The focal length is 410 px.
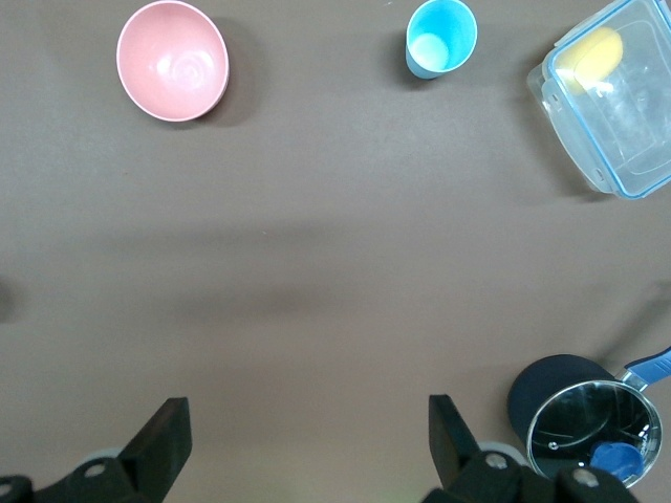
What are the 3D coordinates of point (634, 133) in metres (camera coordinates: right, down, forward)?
(0.350, -0.141, 0.473)

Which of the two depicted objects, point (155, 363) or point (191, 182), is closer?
point (191, 182)

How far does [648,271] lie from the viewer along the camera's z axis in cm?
56.2

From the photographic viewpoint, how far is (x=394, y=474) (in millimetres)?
640

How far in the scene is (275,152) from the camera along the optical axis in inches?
21.53

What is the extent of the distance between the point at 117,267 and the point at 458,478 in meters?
0.60

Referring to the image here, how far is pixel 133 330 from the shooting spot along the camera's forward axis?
60.6 centimetres

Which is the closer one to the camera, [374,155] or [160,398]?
[374,155]

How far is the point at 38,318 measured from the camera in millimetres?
606

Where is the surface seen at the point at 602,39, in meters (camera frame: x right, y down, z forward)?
(0.299, -0.242, 0.455)

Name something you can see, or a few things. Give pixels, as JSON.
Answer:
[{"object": "glass lid", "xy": [584, 413]}]

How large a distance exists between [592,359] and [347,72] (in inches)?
21.16

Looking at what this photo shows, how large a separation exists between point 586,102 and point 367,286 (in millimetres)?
350

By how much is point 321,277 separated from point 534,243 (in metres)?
0.30

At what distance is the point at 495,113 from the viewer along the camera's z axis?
52.8 centimetres

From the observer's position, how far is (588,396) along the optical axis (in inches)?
21.87

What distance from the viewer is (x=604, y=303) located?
57.3cm

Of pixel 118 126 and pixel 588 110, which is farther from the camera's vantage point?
pixel 118 126
